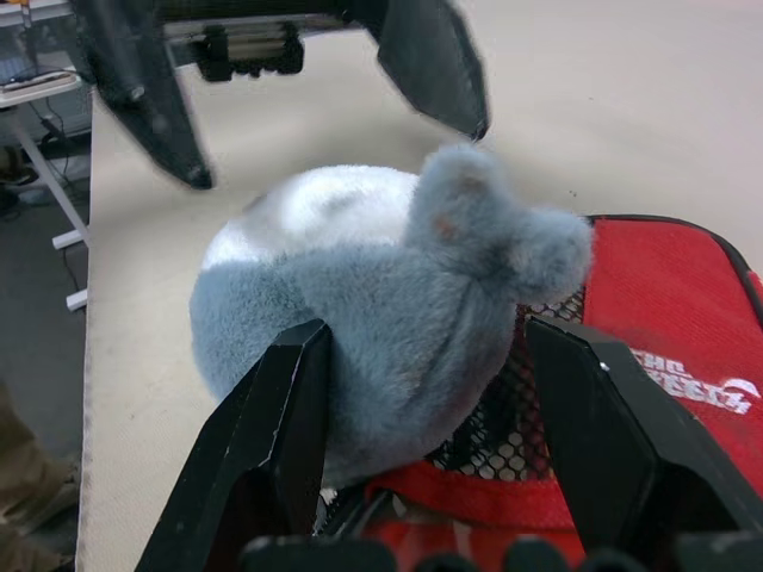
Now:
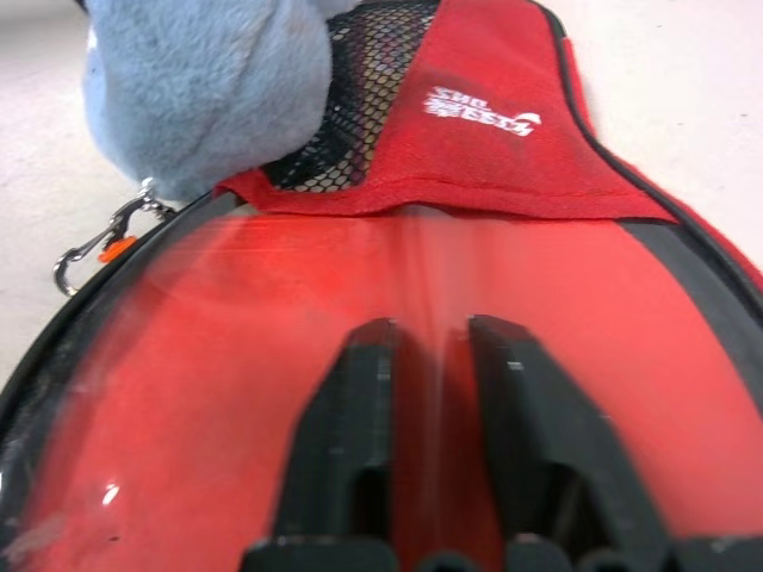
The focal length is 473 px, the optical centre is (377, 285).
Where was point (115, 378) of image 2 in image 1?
out of view
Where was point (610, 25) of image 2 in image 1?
out of view
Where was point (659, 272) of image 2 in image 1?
out of view
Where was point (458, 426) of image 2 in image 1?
out of view
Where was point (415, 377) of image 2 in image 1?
out of view
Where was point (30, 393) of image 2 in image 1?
out of view
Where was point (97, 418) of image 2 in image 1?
out of view
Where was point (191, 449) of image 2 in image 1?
out of view
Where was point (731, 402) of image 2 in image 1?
out of view
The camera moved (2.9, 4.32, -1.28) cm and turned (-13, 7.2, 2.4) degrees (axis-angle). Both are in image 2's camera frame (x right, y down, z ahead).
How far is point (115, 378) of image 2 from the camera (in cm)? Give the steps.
In image 1: out of view, so can't triangulate
Estimated depth ≈ 9.8 cm
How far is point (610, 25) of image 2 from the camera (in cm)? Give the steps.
In image 1: out of view, so can't triangulate
Estimated depth ≈ 20.3 cm
